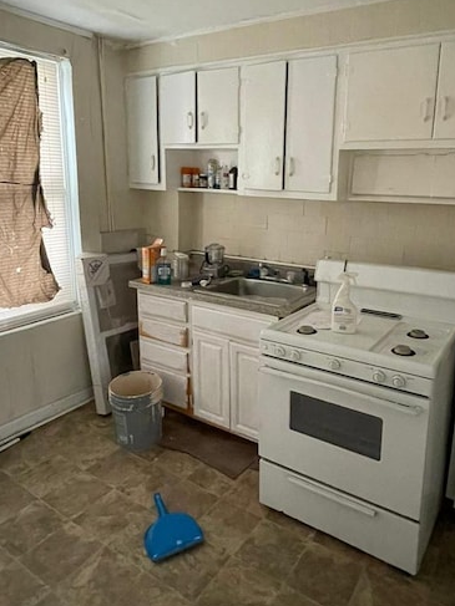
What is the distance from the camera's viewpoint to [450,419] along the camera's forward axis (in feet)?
6.81

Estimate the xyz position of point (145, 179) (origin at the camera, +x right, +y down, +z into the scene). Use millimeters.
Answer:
(-603, -948, 3212)

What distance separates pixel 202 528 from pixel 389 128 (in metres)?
2.23

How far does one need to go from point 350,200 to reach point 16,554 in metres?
2.47

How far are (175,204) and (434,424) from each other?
2343 millimetres

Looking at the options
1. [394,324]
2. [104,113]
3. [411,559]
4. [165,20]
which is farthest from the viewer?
[104,113]

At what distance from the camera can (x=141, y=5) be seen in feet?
7.55

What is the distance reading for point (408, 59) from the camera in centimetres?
197

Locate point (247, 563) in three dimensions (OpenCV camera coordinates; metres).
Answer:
(0.10, 1.14, 1.98)

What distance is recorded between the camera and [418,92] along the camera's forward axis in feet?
6.48

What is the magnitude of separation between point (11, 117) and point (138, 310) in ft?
4.72

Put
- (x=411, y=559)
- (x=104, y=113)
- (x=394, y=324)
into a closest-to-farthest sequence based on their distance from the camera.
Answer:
(x=411, y=559) < (x=394, y=324) < (x=104, y=113)

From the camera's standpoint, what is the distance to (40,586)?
6.37ft

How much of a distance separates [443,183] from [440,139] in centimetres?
29

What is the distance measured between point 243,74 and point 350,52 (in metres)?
0.70

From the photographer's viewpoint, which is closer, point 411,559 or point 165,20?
point 411,559

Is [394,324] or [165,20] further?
[165,20]

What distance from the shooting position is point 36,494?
8.10 ft

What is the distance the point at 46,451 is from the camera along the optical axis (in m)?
2.83

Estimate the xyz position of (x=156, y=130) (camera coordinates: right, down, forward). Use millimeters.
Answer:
(-501, -1273, 3050)

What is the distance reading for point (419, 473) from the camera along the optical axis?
172 cm

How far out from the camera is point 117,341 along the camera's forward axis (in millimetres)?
3296

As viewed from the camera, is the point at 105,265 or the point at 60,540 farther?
the point at 105,265
